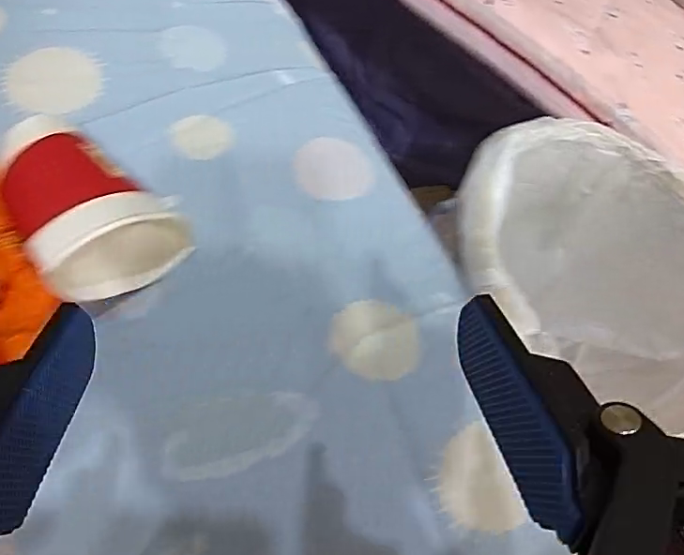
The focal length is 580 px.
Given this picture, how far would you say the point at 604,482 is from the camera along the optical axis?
76 millimetres

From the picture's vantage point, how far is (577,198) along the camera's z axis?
17.90 inches

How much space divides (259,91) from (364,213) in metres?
0.106

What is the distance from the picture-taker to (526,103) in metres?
0.449

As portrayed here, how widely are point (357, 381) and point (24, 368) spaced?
203 mm

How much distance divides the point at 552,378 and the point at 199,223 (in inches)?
9.05

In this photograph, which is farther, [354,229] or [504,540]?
[354,229]

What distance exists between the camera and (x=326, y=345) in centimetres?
28.0

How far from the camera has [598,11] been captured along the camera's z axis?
1.681 ft

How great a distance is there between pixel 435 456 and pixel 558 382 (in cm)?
19.0

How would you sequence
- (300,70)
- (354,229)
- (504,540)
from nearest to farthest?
(504,540) < (354,229) < (300,70)

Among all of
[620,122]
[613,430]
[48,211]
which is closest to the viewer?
[613,430]

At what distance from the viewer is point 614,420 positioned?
81 mm

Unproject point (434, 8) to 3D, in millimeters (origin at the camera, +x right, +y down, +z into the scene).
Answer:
(82, -219, 438)

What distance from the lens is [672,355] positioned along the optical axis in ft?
1.380

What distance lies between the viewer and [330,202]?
323 mm

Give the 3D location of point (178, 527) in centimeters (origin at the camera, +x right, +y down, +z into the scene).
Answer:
(-6.3, 10.7, 21.9)

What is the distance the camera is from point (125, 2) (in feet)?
1.167

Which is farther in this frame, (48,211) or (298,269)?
(298,269)

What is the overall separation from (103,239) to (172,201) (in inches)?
3.50

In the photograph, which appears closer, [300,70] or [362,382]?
[362,382]

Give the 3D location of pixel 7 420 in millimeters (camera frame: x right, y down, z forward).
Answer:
(-48, 24, 74)

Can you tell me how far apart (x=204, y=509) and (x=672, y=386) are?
0.355 metres
